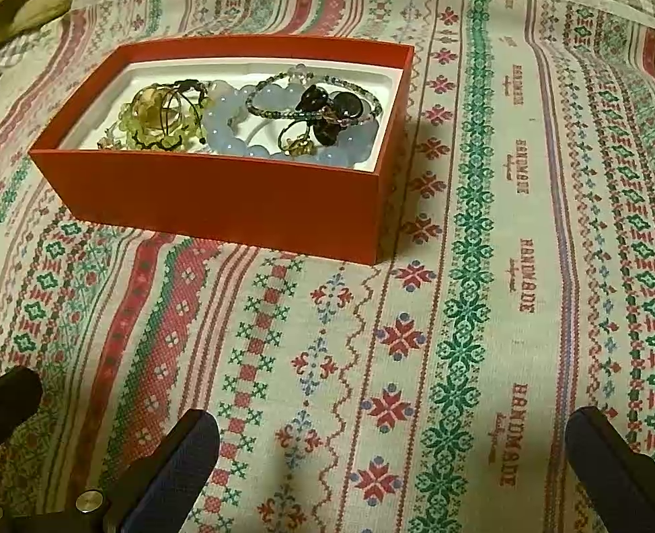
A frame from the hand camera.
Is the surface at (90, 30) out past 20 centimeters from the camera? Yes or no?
Yes
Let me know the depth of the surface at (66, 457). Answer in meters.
0.145 meters
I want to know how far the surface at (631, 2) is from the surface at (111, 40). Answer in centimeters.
53.3 centimeters
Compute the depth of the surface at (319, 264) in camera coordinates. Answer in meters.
0.180 meters
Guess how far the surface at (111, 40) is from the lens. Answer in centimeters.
35.3 centimeters
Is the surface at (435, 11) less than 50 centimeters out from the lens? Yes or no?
Yes
